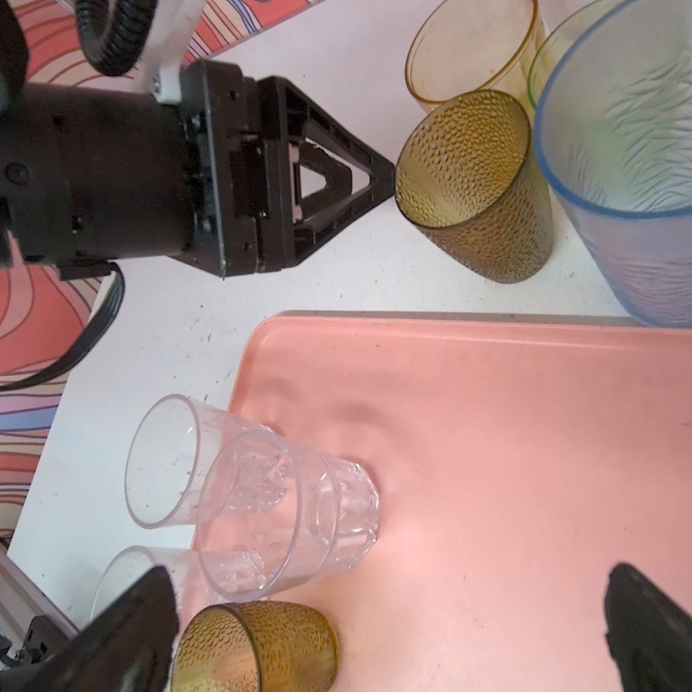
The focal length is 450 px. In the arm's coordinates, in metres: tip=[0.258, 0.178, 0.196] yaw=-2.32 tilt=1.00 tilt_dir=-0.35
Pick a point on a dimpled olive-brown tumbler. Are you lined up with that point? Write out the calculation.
Dimpled olive-brown tumbler: at (254, 671)
Spot straight below the gripper: (570, 570)
Error right in the image: about -0.151 m
Error up in the image: about -0.046 m
Image right, in the arm's axes = (cos(yaw), sin(yaw)) = (cos(-2.32), sin(-2.32)) = (-0.681, -0.732)
Image up, in the arm's axes = (-sin(yaw), cos(yaw)) = (0.732, -0.681)
Move = error right * image right + error up * image up = -0.151 * (-0.681, -0.732) + (-0.046) * (0.732, -0.681) = (0.069, 0.142) m
New position = tip + move = (0.258, 0.178) + (0.069, 0.142) = (0.327, 0.320) m
Length of the move = sqrt(0.069^2 + 0.142^2) = 0.158 m
Lined up (within 0.02 m)? 0.158 >= 0.02, so no
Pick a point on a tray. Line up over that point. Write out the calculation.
Tray: at (558, 450)
Spot straight below the gripper: (570, 570)
Error right in the image: about 0.003 m
Error up in the image: about 0.059 m
Image right, in the arm's axes = (cos(yaw), sin(yaw)) = (cos(-2.32), sin(-2.32)) = (-0.681, -0.732)
Image up, in the arm's axes = (-sin(yaw), cos(yaw)) = (0.732, -0.681)
Move = error right * image right + error up * image up = 0.003 * (-0.681, -0.732) + 0.059 * (0.732, -0.681) = (0.041, -0.042) m
New position = tip + move = (0.258, 0.178) + (0.041, -0.042) = (0.299, 0.136) m
Length of the move = sqrt(0.041^2 + (-0.042)^2) = 0.059 m
Lined up before moving (within 0.02 m)? 0.059 >= 0.02, so no
